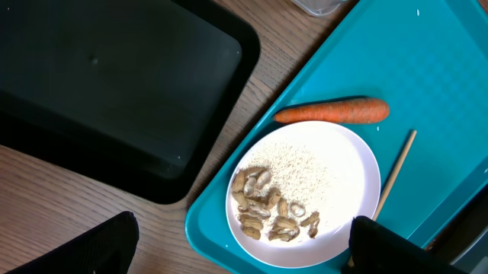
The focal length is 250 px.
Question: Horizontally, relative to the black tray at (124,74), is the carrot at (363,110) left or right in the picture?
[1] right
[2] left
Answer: 1

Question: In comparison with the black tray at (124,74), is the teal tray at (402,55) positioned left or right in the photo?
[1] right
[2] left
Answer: 1

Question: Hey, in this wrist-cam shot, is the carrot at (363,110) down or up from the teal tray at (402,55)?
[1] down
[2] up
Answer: 1

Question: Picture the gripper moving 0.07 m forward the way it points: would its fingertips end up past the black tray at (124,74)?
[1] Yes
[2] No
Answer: 2

